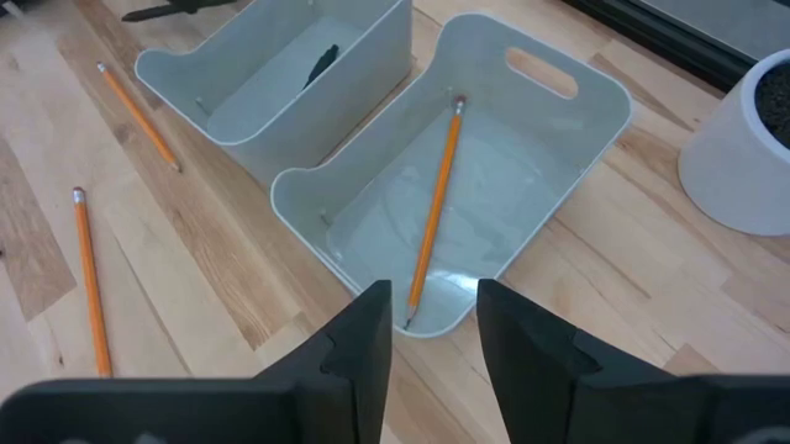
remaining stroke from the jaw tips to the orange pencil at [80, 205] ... 23.9 cm
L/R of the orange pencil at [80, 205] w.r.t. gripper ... Left
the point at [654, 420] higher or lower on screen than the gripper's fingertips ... Lower
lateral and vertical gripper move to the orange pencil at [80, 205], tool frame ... 29.0 cm to the left / 5.1 cm down
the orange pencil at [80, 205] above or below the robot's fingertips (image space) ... Above
